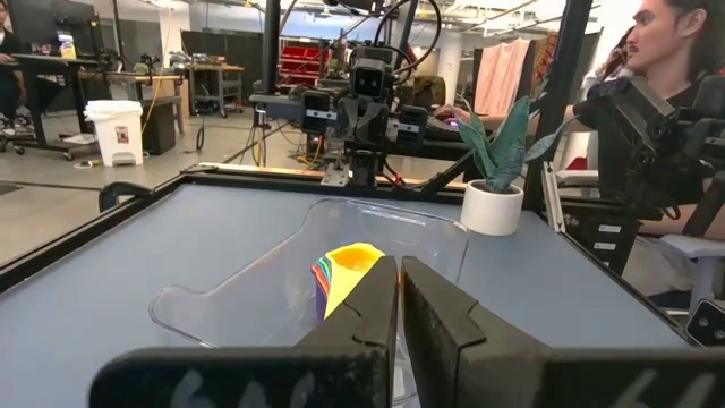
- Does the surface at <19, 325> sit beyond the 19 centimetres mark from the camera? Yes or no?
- Yes
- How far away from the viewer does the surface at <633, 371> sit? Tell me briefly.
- Its depth is about 3.5 centimetres.
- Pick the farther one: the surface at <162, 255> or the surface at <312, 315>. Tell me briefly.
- The surface at <162, 255> is further away.
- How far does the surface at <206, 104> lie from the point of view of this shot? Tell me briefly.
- That's 511.3 centimetres.
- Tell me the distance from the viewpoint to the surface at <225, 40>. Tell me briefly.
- It's about 476.5 centimetres away.
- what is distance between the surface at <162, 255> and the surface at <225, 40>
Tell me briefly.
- Roughly 507.7 centimetres.
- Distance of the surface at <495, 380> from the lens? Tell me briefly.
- Around 4.6 centimetres.
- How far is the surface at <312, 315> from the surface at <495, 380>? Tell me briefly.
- 37.1 centimetres
